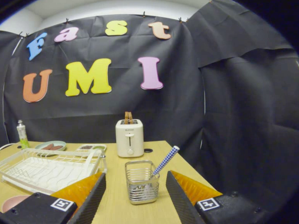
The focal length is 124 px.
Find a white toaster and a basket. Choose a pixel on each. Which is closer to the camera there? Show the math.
White toaster: pixel (129, 138), depth ≈ 52.0 cm
Basket: pixel (141, 182), depth ≈ 23.4 cm
Compare the depths: 23.4 < 52.0
Closer to the camera: basket
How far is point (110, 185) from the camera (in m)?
0.33
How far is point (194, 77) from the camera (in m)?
0.84
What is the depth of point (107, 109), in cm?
82.7
